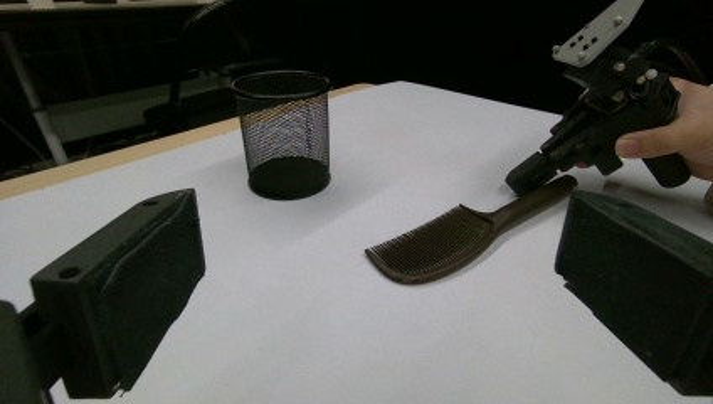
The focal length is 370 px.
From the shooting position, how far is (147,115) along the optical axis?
1205mm

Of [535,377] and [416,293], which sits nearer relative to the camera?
[535,377]

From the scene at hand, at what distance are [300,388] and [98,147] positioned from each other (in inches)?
73.48

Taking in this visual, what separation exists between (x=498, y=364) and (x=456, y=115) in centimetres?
42.1

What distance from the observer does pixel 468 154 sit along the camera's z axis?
0.44m

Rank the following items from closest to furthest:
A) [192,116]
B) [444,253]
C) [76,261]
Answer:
[76,261] → [444,253] → [192,116]

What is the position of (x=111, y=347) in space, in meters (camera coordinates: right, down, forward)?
(-0.041, 0.025, 0.061)

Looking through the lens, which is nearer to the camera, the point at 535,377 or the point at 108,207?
the point at 535,377

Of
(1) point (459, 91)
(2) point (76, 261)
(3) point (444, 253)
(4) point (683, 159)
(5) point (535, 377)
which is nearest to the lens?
(2) point (76, 261)

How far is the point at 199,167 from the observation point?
399mm

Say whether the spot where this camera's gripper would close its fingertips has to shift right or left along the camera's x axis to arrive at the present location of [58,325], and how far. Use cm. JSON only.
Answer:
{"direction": "left", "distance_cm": 5.7}

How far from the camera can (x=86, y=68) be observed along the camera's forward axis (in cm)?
144.1

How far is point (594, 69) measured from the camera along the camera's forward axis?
28.5 centimetres

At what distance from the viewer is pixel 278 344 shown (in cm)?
21.1

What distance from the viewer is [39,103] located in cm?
128.7

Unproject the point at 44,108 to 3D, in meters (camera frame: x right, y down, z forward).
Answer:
(-1.130, -0.338, 1.311)

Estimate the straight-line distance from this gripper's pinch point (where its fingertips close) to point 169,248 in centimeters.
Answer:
6.1

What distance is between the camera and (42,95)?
4.532ft

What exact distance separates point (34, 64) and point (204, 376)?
169.1 centimetres

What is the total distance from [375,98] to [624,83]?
1.277 ft

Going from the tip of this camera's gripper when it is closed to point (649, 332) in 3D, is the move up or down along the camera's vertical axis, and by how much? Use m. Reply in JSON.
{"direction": "down", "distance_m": 0.024}

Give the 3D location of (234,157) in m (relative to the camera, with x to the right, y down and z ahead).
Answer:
(-0.140, -0.051, 0.419)

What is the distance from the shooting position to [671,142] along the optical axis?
0.28 meters

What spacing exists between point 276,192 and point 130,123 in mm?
1542

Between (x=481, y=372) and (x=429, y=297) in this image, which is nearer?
(x=481, y=372)

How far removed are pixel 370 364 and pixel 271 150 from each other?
0.641ft

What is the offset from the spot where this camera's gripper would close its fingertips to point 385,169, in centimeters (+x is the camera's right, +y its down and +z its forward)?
(2.2, -3.8, 28.9)
